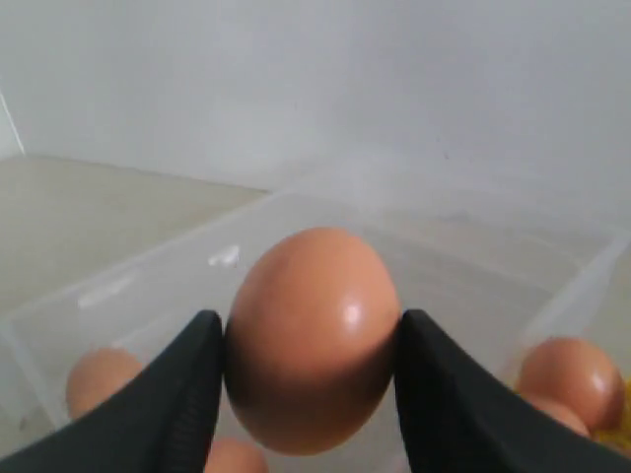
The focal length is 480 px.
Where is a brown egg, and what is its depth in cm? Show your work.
Location: (316, 310)
Endpoints: (293, 453), (326, 227)
Size in the image = sqrt((326 - 293)^2 + (453 - 227)^2) = 228 px
Physical size ≈ 5.3 cm
Depth = focal length * physical size / size in the image = 480 * 5.3 / 228 = 11.2 cm
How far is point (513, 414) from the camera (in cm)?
7.4
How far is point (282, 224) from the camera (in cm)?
45.1
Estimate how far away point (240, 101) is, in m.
0.548
